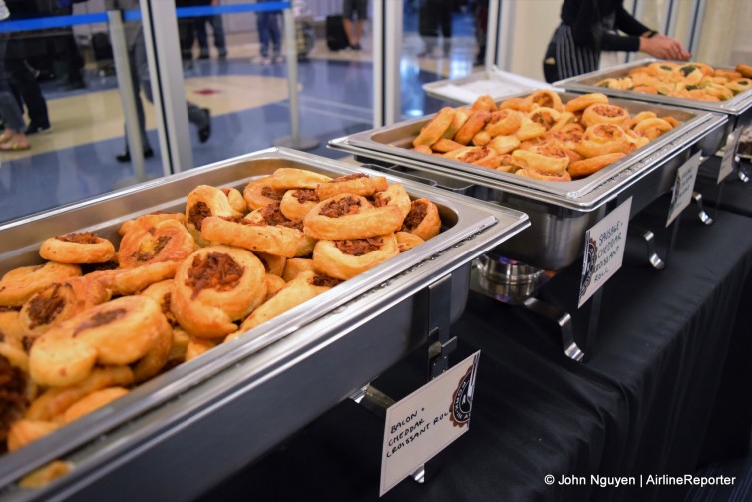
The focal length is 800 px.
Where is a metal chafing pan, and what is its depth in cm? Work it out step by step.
Location: (548, 197)
Edges: (332, 146), (673, 179)
Size in the image = √((673 − 332)² + (179 − 146)²) = 343 px
True size ≈ 38.8 cm
Distance = focal length × true size ÷ size in the image = 800 × 38.8 ÷ 343 = 90.5 cm
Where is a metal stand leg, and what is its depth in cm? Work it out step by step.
Location: (434, 350)
Edges: (412, 476), (450, 274)
Size in the image = √((450 − 412)² + (476 − 274)²) = 206 px
True size ≈ 18.7 cm
Distance = focal length × true size ÷ size in the image = 800 × 18.7 ÷ 206 = 72.6 cm
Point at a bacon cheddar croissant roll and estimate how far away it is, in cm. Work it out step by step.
Location: (97, 340)
Edges: (29, 369), (161, 313)
Size in the image = √((161 − 29)² + (369 − 313)²) = 143 px
True size ≈ 10.5 cm
Distance = focal length × true size ÷ size in the image = 800 × 10.5 ÷ 143 = 58.7 cm
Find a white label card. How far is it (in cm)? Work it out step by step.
Location: (427, 422)
Edges: (379, 495), (480, 352)
Size in the image = √((480 − 379)² + (495 − 352)²) = 175 px
True size ≈ 15.5 cm
Distance = focal length × true size ÷ size in the image = 800 × 15.5 ÷ 175 = 70.9 cm
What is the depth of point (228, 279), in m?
0.67
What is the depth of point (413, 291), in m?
0.68
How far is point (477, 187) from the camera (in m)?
0.91
